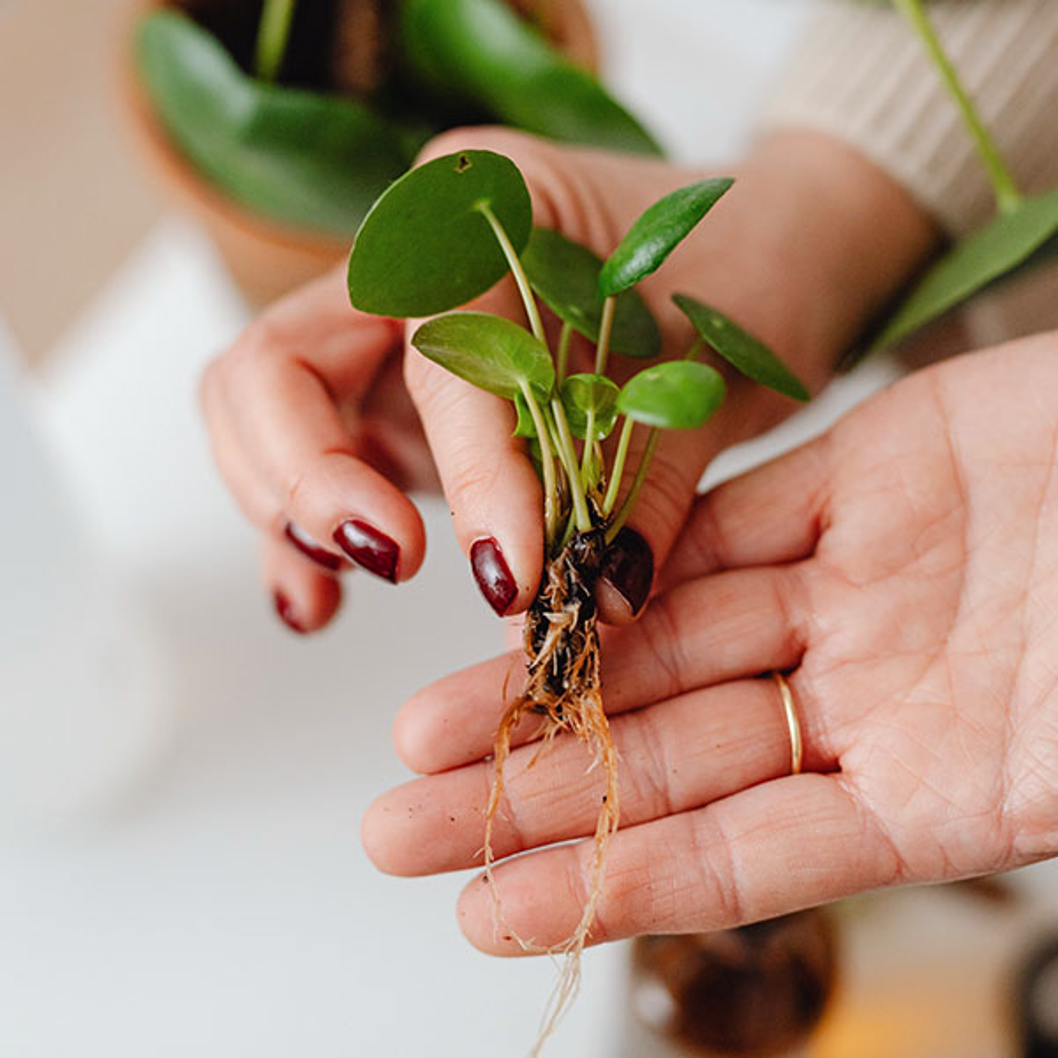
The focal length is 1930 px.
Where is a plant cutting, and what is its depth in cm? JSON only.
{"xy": [552, 411], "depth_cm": 30.8}
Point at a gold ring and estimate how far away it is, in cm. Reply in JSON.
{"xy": [790, 723], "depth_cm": 33.0}
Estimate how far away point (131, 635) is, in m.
0.437
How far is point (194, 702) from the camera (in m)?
0.452
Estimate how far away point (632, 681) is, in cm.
33.0
